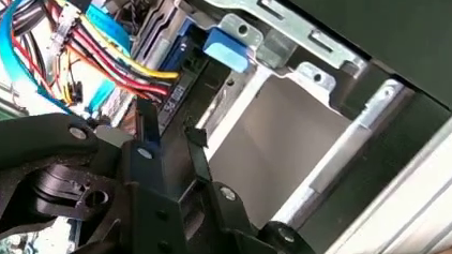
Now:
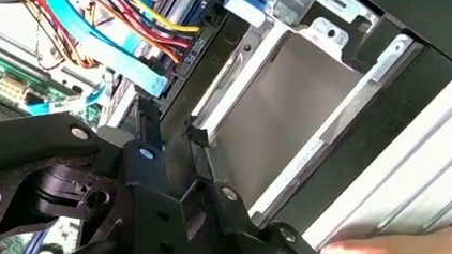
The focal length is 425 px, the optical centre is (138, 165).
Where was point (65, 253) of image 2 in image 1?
out of view
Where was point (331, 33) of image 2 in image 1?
[317, 78]
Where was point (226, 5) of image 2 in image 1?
[206, 50]
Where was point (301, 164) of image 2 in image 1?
[290, 213]
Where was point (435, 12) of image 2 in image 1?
[425, 57]
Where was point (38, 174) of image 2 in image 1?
on the gripper
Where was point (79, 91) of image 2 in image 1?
hidden
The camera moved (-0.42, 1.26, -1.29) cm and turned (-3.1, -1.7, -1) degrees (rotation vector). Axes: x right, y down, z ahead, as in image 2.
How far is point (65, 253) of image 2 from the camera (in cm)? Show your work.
Match in image 1: out of view, so can't triangulate
Estimated depth ≈ 42.3 cm
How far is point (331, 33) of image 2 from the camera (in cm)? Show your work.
Match in image 1: (317, 78)
Lens distortion: small
Without the rotation = (317, 78) rotated by (3.1, 1.7, 1) degrees = (336, 56)
Shift in y = 56 − 33 = 23 px
Pixels from centre = 56 − 165 = -109 px
Depth = (focal length × move down − pixels from centre × move ahead) / shift = (425 × 1.26 − (-109) × (-1.29)) / 23 = (535.5 − 140.61) / 23 = 394.89 / 23 = 17.2 cm
